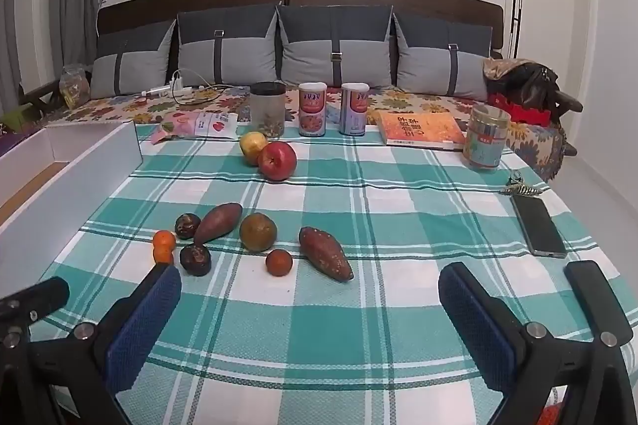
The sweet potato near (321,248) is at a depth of 35 cm.
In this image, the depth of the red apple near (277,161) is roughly 52 cm.
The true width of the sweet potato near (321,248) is 4 cm.
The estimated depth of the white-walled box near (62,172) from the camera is 36 cm.
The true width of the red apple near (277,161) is 7 cm.
